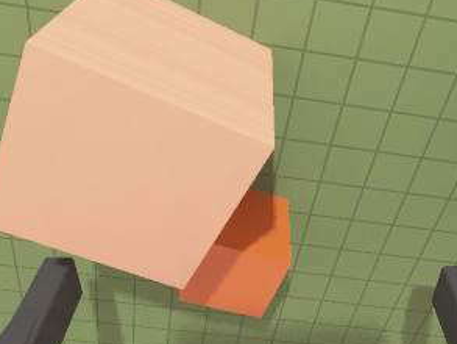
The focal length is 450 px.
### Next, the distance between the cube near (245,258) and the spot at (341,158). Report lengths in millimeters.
39 mm

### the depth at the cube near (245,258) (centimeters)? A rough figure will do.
12 cm

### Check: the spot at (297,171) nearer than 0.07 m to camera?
no

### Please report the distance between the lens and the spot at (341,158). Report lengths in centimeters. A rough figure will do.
13 cm

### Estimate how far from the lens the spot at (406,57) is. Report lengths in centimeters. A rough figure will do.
11 cm

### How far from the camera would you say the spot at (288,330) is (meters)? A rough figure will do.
0.18 m

